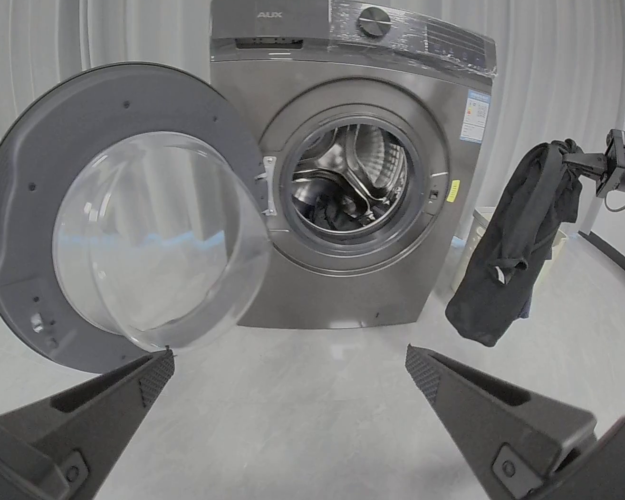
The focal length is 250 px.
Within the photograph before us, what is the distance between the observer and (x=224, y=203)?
324mm

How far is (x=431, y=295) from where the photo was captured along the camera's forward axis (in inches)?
37.23

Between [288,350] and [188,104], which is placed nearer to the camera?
[188,104]

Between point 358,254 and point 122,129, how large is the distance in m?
0.540

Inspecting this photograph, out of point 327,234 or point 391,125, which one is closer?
point 391,125

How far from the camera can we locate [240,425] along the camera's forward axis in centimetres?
50.4

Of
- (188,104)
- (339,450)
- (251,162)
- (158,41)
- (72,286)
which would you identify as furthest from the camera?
(158,41)

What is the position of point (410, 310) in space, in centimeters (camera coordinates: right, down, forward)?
(31.3, 19.4, 76.0)

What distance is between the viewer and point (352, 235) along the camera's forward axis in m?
0.654

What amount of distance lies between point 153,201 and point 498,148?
1452mm

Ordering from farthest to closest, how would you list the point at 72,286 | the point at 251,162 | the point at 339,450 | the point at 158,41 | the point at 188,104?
1. the point at 158,41
2. the point at 339,450
3. the point at 251,162
4. the point at 188,104
5. the point at 72,286

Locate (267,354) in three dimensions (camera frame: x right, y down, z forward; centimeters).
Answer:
(-12.4, 30.3, 68.1)

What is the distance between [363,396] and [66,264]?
2.231 feet

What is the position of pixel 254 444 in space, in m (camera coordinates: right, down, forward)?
(-0.118, 0.446, 0.471)

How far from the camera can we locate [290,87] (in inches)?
15.25

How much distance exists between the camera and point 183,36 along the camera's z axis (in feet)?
1.997

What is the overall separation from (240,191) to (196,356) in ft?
1.817

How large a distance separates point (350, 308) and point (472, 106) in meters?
0.599

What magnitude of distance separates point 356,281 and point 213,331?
0.411 meters

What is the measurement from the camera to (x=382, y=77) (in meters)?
0.388

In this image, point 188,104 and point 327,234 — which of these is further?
point 327,234

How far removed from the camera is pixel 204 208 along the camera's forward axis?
309mm

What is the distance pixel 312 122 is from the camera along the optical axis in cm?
43.9
